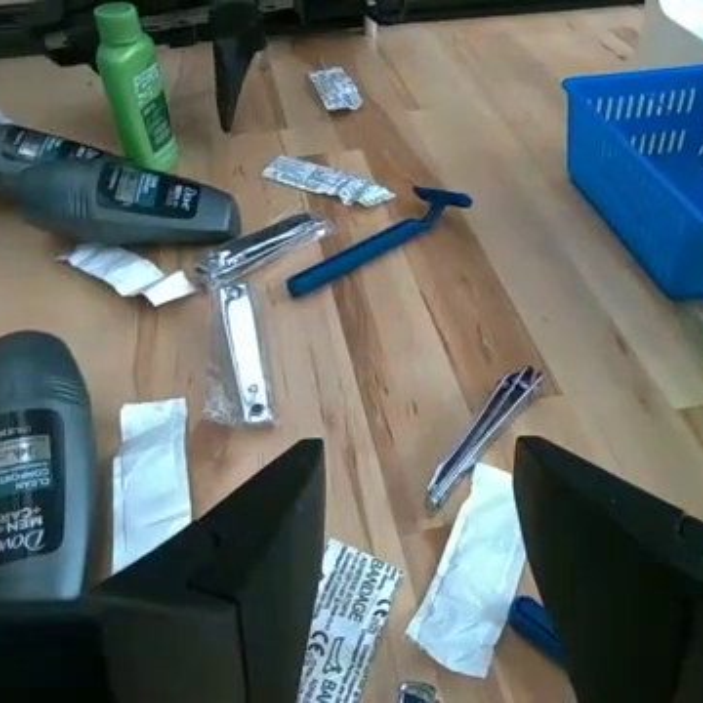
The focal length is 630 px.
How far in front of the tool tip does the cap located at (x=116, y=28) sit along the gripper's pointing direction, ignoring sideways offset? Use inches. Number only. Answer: 11.2
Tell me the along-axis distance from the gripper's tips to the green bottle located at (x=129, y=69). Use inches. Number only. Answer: 11.3
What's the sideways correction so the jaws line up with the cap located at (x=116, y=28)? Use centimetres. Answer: 14.9 to the left
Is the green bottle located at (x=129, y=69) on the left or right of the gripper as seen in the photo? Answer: left
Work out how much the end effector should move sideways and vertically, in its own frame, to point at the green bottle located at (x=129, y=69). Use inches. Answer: 5.7 to the left, 3.1 up
